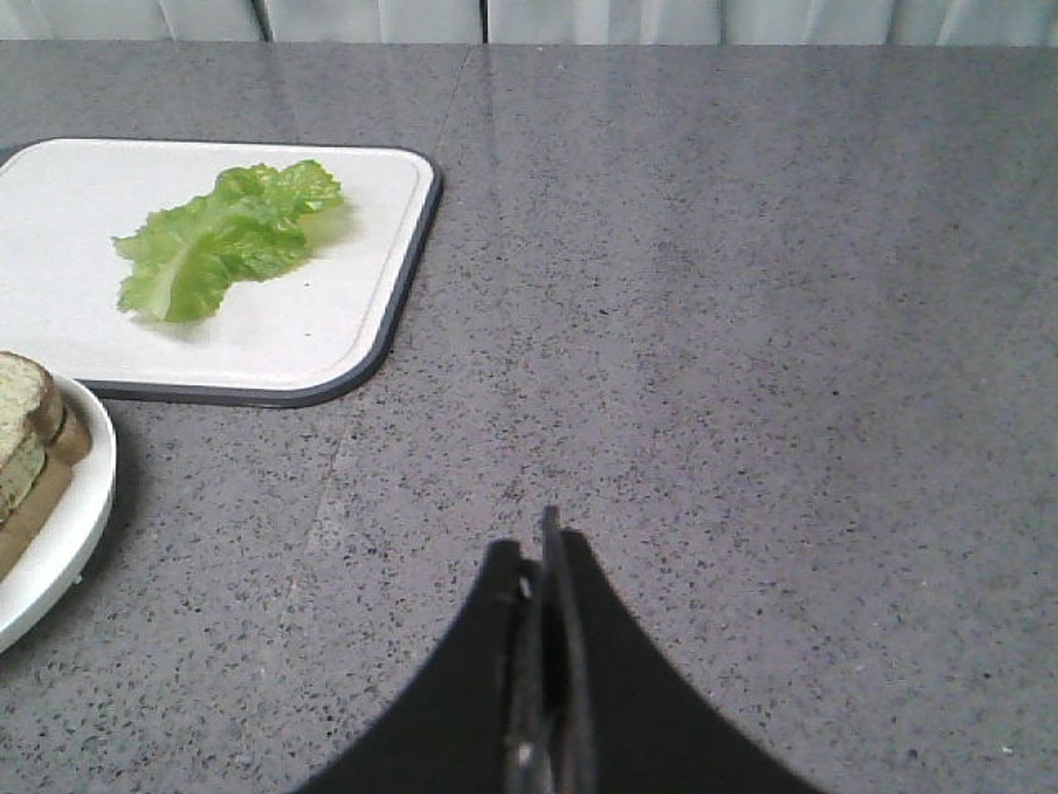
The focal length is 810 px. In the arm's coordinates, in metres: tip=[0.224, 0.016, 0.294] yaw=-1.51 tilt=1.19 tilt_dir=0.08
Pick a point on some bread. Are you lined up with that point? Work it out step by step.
Bread: pixel (45, 439)
Where the gripper would land if it went straight down: below the picture
Gap right in the picture ≈ -0.217 m
Gap up in the picture ≈ 0.177 m
Picture right, in the arm's axes = (cos(yaw), sin(yaw)) = (cos(-1.51), sin(-1.51)) = (0.061, -0.998)
Picture up, in the arm's axes = (-sin(yaw), cos(yaw)) = (0.998, 0.061)
Move = gap right × picture right + gap up × picture up = -0.217 × (0.061, -0.998) + 0.177 × (0.998, 0.061) = (0.163, 0.227) m
Target = tip + move = (0.224, 0.016) + (0.163, 0.227) = (0.387, 0.243) m
Distance to move = √(0.163² + 0.227²) = 0.279 m
Lined up (within 0.02 m)? 0.279 ≥ 0.02, so no
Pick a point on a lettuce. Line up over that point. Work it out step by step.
Lettuce: pixel (240, 232)
Where the gripper would land if it went straight down: below the picture
Gap right in the picture ≈ -0.176 m
Gap up in the picture ≈ 0.342 m
Picture right, in the arm's axes = (cos(yaw), sin(yaw)) = (cos(-1.51), sin(-1.51)) = (0.061, -0.998)
Picture up, in the arm's axes = (-sin(yaw), cos(yaw)) = (0.998, 0.061)
Move = gap right × picture right + gap up × picture up = -0.176 × (0.061, -0.998) + 0.342 × (0.998, 0.061) = (0.331, 0.197) m
Target = tip + move = (0.224, 0.016) + (0.331, 0.197) = (0.555, 0.213) m
Distance to move = √(0.331² + 0.197²) = 0.385 m
Lined up already (within 0.02 m)? 0.385 ≥ 0.02, so no
